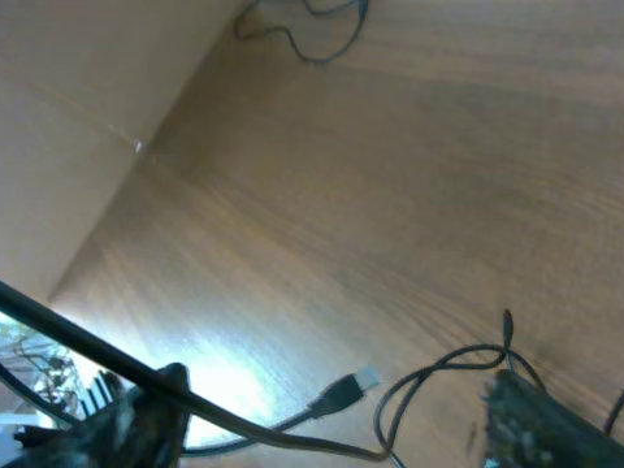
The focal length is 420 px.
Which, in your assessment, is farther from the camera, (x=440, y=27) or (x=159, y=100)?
(x=159, y=100)

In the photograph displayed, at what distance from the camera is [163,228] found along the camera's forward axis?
2.496 feet

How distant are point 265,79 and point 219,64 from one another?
0.195 meters

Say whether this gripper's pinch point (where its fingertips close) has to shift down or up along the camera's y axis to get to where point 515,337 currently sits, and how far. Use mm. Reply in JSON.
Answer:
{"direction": "down", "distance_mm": 52}

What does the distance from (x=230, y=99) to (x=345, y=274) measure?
1.556ft

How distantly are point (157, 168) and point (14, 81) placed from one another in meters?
0.268

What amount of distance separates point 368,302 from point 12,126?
73.9 cm

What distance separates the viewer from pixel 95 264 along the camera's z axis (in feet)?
2.845

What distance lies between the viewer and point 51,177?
2.807 feet

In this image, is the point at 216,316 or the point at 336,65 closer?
the point at 216,316

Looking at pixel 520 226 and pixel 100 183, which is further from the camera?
pixel 100 183

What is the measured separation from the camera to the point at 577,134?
372 mm

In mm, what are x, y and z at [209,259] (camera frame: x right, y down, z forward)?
(-150, 38, 642)

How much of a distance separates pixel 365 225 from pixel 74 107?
2.174ft

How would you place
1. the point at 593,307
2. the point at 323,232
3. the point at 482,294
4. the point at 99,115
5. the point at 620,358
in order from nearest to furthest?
1. the point at 620,358
2. the point at 593,307
3. the point at 482,294
4. the point at 323,232
5. the point at 99,115

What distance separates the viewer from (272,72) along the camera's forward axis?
748mm

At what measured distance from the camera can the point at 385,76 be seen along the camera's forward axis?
1.852 feet

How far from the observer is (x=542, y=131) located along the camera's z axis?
39.5 cm

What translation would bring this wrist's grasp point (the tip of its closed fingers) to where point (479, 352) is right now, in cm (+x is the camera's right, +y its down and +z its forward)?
(13.8, 6.8, 26.0)

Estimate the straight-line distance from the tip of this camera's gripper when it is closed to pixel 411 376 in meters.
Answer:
0.317

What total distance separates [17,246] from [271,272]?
0.613m

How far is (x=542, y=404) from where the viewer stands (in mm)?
70

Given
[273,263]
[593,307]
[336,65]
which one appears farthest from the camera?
[336,65]

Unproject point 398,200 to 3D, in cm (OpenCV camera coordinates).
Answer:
(9.8, -3.7, 47.0)

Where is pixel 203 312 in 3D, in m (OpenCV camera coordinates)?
(-0.150, 0.110, 0.603)

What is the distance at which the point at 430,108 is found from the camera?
0.493m

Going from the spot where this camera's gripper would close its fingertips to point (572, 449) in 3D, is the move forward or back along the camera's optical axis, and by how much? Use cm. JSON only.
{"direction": "back", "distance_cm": 3.6}
